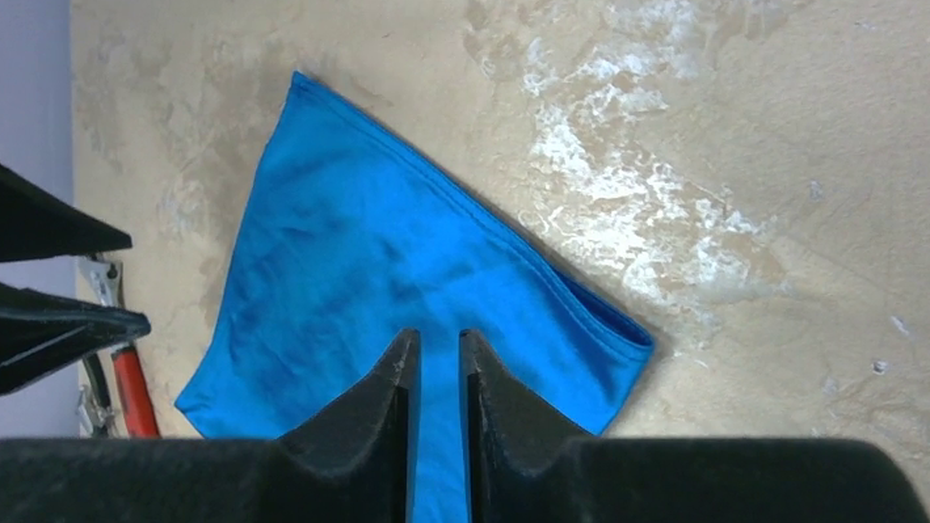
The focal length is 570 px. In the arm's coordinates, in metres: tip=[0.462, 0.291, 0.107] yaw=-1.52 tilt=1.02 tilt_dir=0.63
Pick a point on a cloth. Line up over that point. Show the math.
Cloth: at (374, 254)
Spot straight below the gripper: (582, 305)
Offset right in the picture ≈ -0.118 m
Offset up in the picture ≈ 0.014 m
Picture right, in the arm's axes = (cos(yaw), sin(yaw)) = (cos(-1.52), sin(-1.52)) = (0.051, -0.999)
Picture up, in the arm's axes = (-sin(yaw), cos(yaw)) = (0.999, 0.051)
Move = offset right × picture right + offset up × picture up = -0.118 × (0.051, -0.999) + 0.014 × (0.999, 0.051) = (0.008, 0.119) m
Goal = tip + move = (0.462, 0.291) + (0.008, 0.119) = (0.470, 0.410) m
Distance to move = √(0.008² + 0.119²) = 0.119 m
Lined up to begin with (within 0.02 m)? 0.119 ≥ 0.02, so no
